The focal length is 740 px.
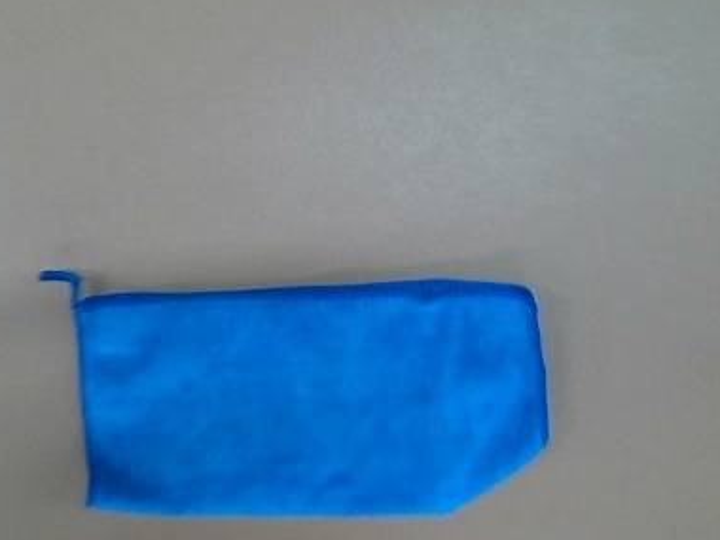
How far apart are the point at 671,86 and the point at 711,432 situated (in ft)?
0.70

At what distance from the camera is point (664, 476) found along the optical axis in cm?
46.7

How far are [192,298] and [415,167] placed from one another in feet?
0.52

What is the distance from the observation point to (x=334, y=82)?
446mm

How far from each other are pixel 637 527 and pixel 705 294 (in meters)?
0.15

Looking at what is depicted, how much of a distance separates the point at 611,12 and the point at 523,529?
319 mm

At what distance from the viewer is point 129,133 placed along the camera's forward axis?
0.45 metres

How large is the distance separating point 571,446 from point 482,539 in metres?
0.08

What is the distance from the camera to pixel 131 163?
0.45m

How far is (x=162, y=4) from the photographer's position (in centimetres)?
44.2

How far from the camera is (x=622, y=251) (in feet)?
1.49

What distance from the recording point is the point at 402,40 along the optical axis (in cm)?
44.4

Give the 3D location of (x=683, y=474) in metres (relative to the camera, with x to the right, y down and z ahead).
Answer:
(0.206, 0.131, 0.467)

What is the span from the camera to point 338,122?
448mm

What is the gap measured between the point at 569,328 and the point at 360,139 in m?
0.17

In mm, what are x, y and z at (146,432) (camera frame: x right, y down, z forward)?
(-138, 105, 460)

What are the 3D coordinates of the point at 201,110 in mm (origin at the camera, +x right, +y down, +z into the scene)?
(-95, -95, 446)

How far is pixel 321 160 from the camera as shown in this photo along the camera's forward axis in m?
0.45
